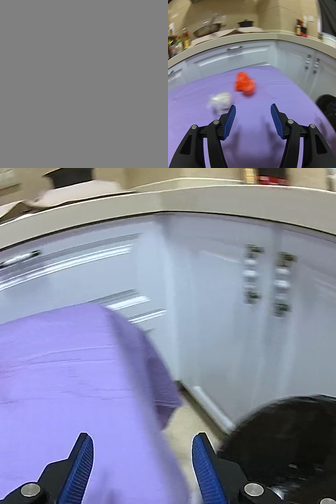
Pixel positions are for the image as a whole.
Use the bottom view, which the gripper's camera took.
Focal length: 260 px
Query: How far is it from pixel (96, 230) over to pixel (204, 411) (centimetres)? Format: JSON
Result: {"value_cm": 73.2}
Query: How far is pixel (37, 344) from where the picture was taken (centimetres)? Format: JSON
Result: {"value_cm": 30.6}
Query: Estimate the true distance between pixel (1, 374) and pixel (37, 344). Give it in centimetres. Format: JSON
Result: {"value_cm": 6.3}
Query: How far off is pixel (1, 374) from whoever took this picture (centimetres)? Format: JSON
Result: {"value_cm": 25.7}
